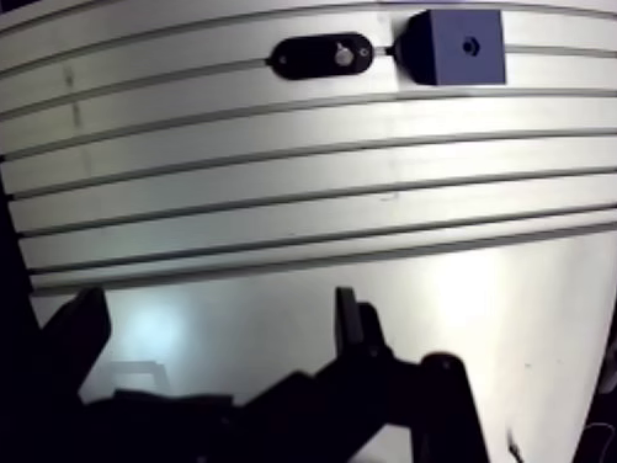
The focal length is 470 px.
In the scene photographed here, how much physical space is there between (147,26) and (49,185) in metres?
0.218

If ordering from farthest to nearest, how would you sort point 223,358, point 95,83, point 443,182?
point 223,358
point 443,182
point 95,83

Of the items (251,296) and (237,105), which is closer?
(237,105)

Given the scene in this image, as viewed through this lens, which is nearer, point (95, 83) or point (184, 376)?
point (95, 83)

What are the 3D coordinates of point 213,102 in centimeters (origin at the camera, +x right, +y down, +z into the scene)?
(-9.9, -13.5, 47.7)

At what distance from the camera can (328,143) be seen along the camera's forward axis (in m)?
0.499

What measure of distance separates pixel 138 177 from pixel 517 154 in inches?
17.13

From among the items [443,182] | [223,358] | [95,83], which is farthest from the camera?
[223,358]

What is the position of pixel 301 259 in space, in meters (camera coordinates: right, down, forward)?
(-0.008, 0.032, 0.541)

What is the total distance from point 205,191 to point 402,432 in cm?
42.6

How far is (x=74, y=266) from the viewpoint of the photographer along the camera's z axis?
1.749ft

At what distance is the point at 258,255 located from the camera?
53.7cm

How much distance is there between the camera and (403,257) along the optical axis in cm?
53.7

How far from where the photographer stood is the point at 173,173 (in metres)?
0.500

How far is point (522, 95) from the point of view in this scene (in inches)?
19.25

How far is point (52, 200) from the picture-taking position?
1.644 ft

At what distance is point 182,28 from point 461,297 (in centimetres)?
44.8

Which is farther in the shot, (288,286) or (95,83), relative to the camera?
(288,286)

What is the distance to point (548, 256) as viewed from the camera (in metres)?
0.544

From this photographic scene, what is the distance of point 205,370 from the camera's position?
56.9 centimetres

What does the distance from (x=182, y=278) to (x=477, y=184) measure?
0.358 m

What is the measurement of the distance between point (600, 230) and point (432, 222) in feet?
0.794

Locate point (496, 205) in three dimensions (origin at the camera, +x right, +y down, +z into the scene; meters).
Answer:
(0.224, -0.032, 0.530)
